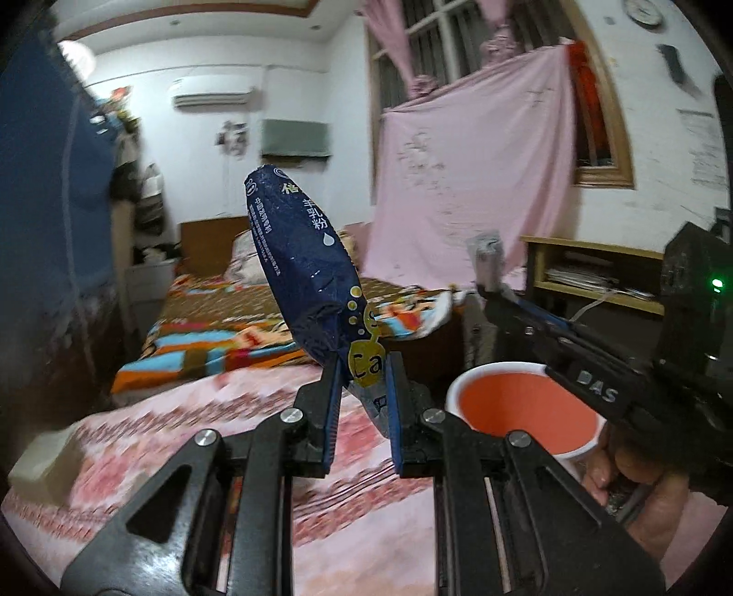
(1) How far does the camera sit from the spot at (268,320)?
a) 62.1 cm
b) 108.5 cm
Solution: b)
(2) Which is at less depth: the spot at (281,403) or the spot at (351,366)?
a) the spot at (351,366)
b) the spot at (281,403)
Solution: a)
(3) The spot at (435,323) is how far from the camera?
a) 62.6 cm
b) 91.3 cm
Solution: b)
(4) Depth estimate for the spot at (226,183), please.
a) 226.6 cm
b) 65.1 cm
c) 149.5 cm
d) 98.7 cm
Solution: a)
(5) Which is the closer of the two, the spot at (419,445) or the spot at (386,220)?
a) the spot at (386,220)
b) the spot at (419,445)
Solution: b)
